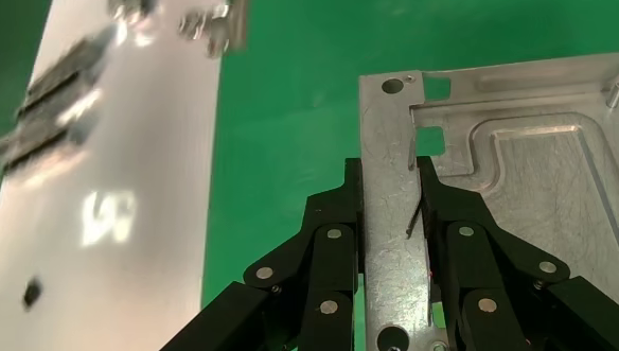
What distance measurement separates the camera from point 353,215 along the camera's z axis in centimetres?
12.7

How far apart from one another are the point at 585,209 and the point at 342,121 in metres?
0.154

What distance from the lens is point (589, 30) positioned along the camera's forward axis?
226 millimetres

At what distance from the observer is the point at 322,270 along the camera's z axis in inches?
4.22

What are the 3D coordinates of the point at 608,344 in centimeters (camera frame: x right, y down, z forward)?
(5.5, 3.1, 7.9)

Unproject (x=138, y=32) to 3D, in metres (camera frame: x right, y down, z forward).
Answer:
(-0.220, -0.187, 0.619)

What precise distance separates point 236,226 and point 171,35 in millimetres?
375

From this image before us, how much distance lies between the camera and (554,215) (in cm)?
16.3

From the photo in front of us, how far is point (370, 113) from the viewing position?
6.59 inches

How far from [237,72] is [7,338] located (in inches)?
16.72

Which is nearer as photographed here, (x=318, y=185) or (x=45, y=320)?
(x=318, y=185)

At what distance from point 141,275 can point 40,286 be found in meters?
0.153

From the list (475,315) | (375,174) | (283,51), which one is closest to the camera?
(475,315)

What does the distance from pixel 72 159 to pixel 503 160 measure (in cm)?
55.5

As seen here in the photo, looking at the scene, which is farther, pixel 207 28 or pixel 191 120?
pixel 191 120

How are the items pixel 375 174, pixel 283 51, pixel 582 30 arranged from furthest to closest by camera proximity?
pixel 283 51, pixel 582 30, pixel 375 174

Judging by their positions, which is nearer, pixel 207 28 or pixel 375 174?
pixel 375 174

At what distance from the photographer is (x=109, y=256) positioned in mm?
505

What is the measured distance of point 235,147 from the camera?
31.8 centimetres

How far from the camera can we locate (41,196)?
0.601 m

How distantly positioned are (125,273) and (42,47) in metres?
0.434

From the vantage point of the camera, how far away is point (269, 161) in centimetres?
30.0

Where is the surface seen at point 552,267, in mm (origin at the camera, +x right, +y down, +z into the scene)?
(56, 21, 100)
